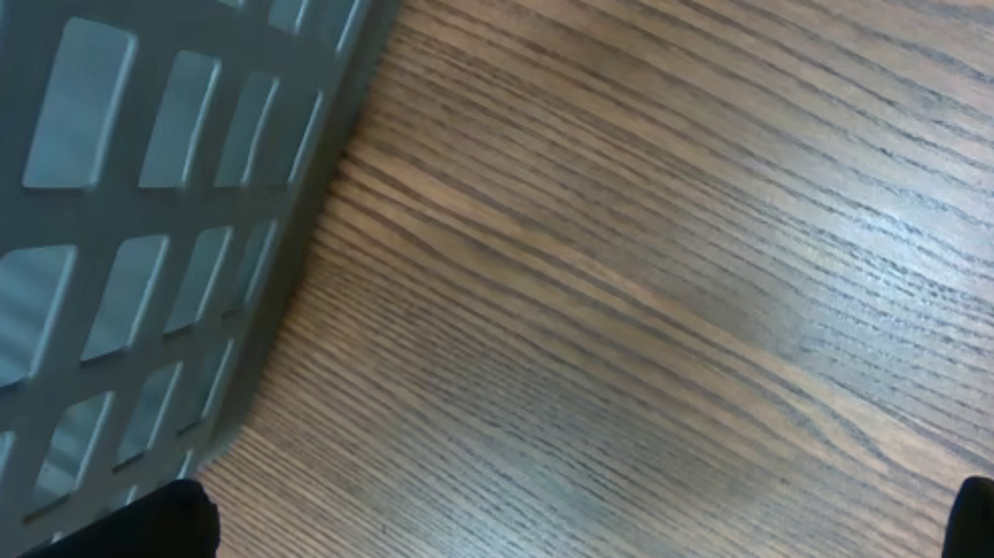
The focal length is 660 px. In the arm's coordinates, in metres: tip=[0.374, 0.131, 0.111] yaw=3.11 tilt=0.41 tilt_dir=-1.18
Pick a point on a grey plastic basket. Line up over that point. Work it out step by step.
Grey plastic basket: pixel (146, 53)
Going straight down, the gripper lands at: (625, 364)
Error right in the picture ~ -0.071 m
Error up in the picture ~ 0.071 m
Picture right, in the arm's axes = (cos(yaw), sin(yaw)) = (cos(3.11), sin(3.11)) = (-1.000, 0.032)
Picture up, in the arm's axes = (-sin(yaw), cos(yaw)) = (-0.032, -1.000)
Move = error right * picture right + error up * picture up = -0.071 * (-1.000, 0.032) + 0.071 * (-0.032, -1.000) = (0.069, -0.073) m
Goal = tip + move = (0.374, 0.131) + (0.069, -0.073) = (0.443, 0.058) m
Distance to move = sqrt(0.069**2 + (-0.073)**2) = 0.100 m
Lined up before the move (within 0.02 m)? 0.100 >= 0.02, so no
